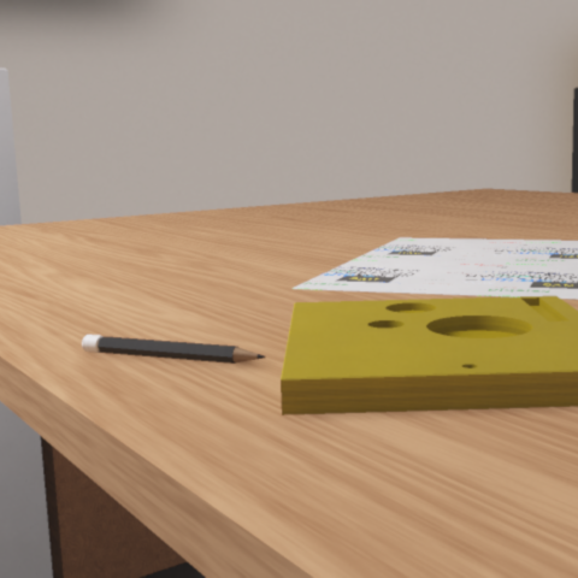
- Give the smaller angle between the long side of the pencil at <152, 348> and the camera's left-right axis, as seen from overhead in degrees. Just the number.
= 25
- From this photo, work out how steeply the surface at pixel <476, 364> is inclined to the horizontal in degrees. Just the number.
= 3
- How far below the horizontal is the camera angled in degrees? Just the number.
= 10
